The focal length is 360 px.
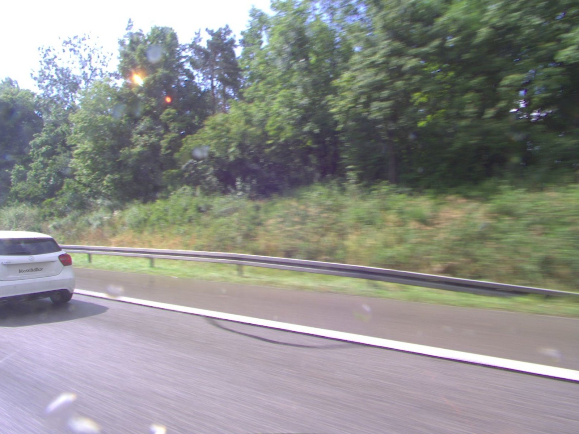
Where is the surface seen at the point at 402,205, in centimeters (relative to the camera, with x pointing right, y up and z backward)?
(398, 38, -1257)

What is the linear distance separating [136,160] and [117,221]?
4.27 meters

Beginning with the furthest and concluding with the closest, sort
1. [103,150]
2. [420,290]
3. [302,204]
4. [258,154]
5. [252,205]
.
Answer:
[103,150] > [258,154] > [252,205] > [302,204] > [420,290]

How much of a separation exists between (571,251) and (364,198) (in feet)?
26.0

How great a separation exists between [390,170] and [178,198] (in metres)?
11.9

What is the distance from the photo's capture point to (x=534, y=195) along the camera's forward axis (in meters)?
12.3

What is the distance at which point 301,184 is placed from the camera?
18898mm

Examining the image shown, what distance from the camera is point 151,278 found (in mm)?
10572

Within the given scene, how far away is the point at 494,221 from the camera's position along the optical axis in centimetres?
1044

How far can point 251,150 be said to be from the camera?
2015 cm

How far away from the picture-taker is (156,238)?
17946mm

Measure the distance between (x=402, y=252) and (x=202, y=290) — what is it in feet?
19.9

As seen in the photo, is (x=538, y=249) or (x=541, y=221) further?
(x=541, y=221)

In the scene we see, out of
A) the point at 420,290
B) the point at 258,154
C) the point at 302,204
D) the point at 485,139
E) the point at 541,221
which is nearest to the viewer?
the point at 420,290

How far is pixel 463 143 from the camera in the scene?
522 inches

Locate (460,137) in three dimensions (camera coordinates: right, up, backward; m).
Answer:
(5.89, 2.62, -12.32)

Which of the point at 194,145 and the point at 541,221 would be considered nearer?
the point at 541,221

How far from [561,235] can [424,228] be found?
333cm

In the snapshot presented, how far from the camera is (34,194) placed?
1113 inches

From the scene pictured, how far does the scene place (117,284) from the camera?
9.40 meters

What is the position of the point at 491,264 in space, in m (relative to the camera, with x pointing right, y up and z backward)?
(5.31, -1.19, -9.34)

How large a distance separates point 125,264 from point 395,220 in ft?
32.8

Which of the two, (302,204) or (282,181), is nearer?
(302,204)
